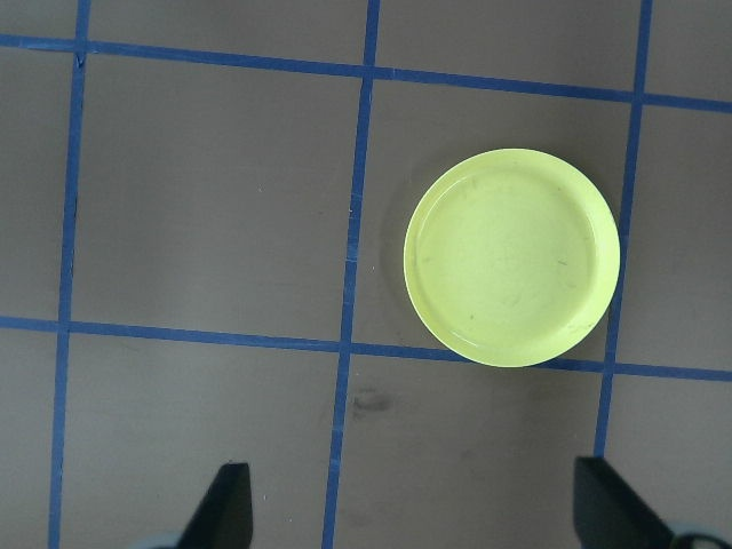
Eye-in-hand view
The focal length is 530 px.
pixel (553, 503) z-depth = 19.1 in
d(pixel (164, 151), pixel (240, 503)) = 15.2 in
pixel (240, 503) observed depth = 5.3 in
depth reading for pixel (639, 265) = 18.6 in
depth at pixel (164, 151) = 17.8 in
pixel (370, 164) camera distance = 18.0 in
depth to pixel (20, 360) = 18.2 in
